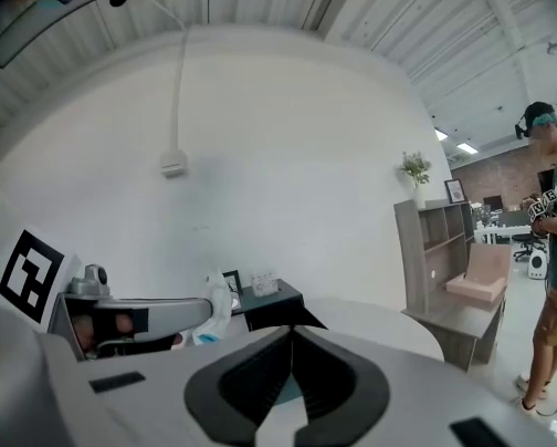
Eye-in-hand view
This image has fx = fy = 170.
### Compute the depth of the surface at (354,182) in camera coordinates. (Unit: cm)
~72.9 cm

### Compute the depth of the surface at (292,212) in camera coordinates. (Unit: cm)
~64.9 cm

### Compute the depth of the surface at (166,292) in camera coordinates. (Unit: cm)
~51.5 cm

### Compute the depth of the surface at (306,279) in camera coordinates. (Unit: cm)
~62.1 cm

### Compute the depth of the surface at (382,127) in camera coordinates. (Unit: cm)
~83.7 cm

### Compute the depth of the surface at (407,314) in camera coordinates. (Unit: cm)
~65.3 cm

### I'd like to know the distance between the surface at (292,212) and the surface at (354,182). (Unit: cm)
~34.5 cm

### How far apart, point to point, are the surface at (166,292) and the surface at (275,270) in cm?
~41.4 cm

